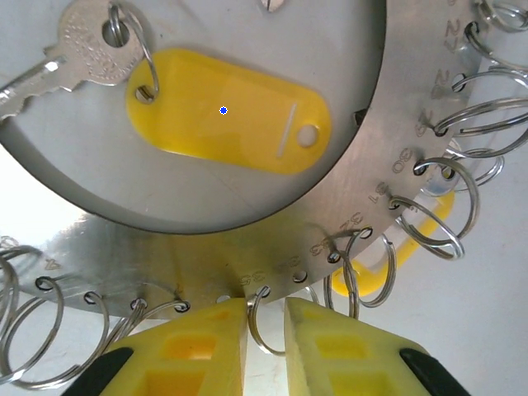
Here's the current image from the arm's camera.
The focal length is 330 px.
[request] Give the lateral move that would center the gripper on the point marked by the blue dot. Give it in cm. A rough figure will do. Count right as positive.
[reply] -1
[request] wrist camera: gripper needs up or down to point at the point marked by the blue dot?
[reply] up
